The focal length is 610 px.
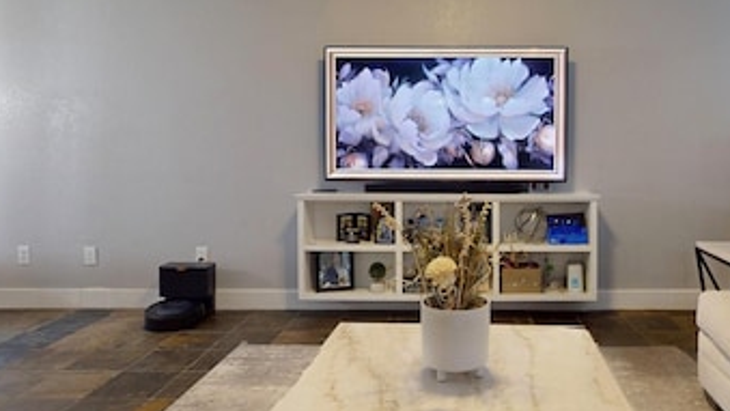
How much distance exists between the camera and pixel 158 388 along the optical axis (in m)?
3.09

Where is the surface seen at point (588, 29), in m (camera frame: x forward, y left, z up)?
(3.80, -1.48, 1.17)

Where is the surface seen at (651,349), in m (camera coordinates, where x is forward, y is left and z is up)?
(3.22, -1.57, -0.79)

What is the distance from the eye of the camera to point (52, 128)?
4.44 m

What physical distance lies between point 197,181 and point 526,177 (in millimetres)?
2200

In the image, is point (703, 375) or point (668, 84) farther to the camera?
point (668, 84)

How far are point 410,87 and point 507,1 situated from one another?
33.9 inches

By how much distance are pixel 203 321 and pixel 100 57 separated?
1899 millimetres

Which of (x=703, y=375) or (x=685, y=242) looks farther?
(x=685, y=242)

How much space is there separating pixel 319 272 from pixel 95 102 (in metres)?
1.90

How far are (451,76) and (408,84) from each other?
11.2 inches

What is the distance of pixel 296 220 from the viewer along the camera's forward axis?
4.24 metres

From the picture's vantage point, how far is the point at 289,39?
4.11m

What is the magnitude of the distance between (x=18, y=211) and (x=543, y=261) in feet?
11.6

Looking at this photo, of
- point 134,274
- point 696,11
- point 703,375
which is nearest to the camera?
point 703,375

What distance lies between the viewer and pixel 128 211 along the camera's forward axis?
14.5 ft

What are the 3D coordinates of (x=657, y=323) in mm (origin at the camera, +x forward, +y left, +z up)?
(3640, -1821, -734)

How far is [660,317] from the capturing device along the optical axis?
3758 mm

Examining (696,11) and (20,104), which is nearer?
(696,11)

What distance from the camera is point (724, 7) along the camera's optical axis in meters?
3.64

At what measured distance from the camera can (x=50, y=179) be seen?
4.47 meters

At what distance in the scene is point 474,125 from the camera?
12.7 feet

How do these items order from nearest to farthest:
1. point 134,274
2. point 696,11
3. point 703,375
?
point 703,375 < point 696,11 < point 134,274
